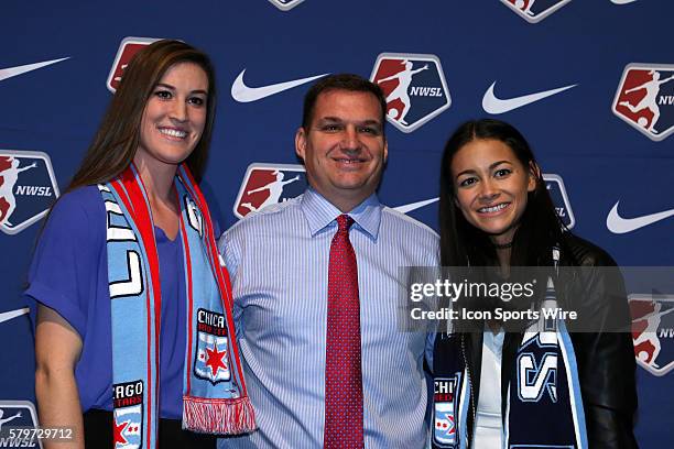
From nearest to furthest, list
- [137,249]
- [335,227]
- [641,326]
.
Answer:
[137,249] → [335,227] → [641,326]

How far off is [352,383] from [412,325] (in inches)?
11.7

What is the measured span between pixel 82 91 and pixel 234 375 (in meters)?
1.26

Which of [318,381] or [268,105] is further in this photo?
[268,105]

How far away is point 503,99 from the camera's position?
9.21 ft

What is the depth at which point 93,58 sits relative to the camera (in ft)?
8.80

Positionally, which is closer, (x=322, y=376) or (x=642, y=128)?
(x=322, y=376)

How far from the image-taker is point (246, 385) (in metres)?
2.23

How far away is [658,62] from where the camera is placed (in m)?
2.88

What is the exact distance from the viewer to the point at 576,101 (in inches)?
112

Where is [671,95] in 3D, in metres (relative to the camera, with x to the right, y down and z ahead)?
(1.35, -0.52, 2.89)

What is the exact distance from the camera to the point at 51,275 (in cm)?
179

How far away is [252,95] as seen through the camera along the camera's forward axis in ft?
9.00

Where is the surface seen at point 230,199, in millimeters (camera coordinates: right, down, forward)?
(-410, -96, 2756)

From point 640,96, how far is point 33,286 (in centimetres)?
236

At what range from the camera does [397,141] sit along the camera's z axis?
9.20 ft

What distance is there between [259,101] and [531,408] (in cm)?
148

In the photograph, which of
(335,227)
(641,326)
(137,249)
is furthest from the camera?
(641,326)

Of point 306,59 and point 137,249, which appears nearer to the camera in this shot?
point 137,249

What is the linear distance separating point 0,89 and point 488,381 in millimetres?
2033

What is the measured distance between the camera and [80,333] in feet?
6.02

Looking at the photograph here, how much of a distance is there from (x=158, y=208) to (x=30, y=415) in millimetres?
1132

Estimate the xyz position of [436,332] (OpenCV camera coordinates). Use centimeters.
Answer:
(34, 37, 241)
